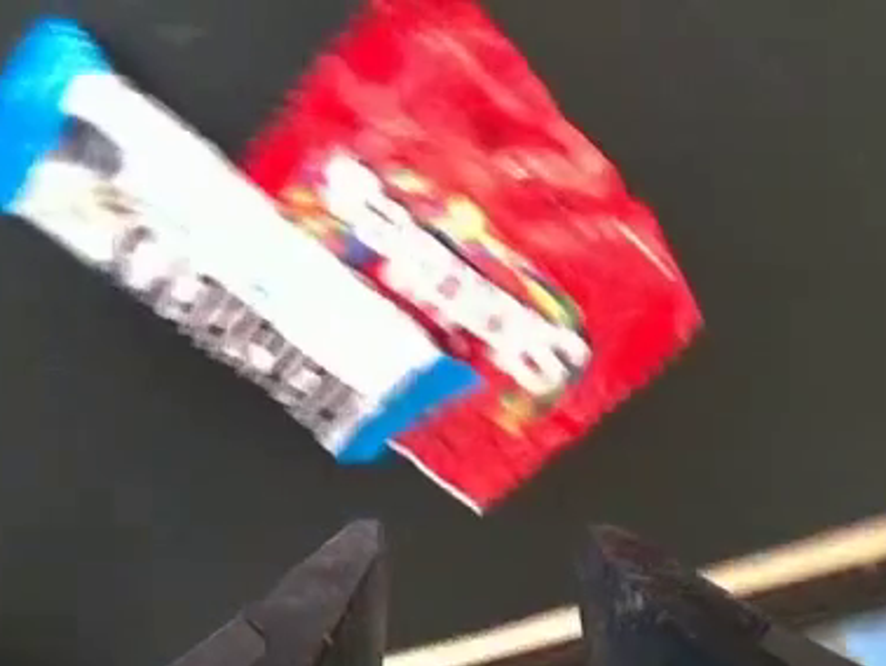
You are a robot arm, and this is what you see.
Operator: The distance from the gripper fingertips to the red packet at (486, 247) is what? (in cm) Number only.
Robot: 6.0
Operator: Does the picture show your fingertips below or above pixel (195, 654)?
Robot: above
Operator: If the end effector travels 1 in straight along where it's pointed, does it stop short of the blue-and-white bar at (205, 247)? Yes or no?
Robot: yes
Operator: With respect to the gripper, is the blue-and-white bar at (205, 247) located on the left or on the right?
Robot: left
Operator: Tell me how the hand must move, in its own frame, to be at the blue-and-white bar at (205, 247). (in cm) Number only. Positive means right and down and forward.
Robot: [-4.9, -4.0, 4.1]
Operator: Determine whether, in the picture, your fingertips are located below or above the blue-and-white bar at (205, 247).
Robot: below
